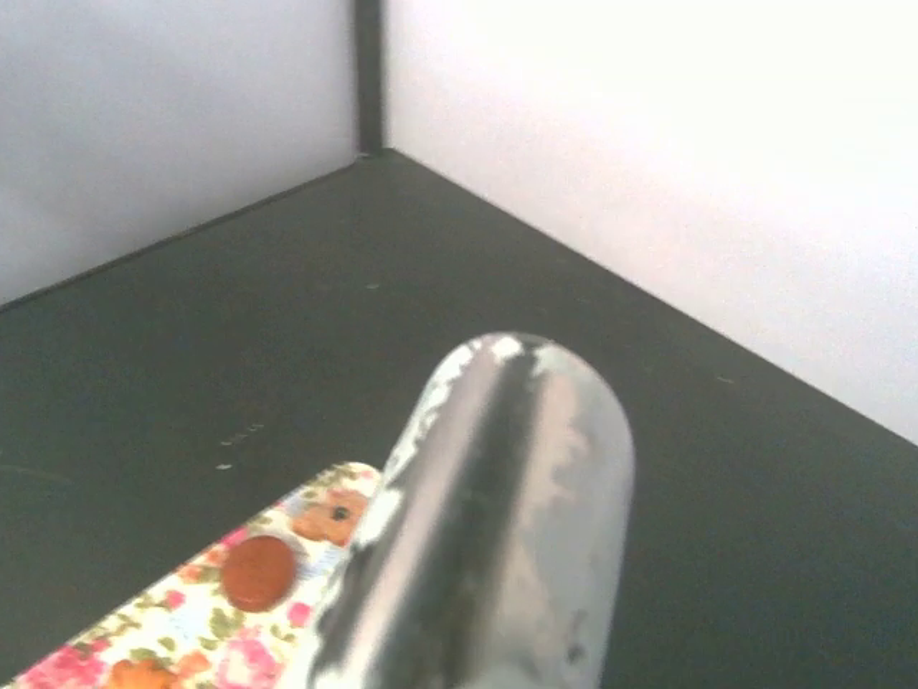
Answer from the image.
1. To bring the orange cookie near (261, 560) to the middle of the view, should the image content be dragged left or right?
Right
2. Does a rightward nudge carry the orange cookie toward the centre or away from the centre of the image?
Toward the centre
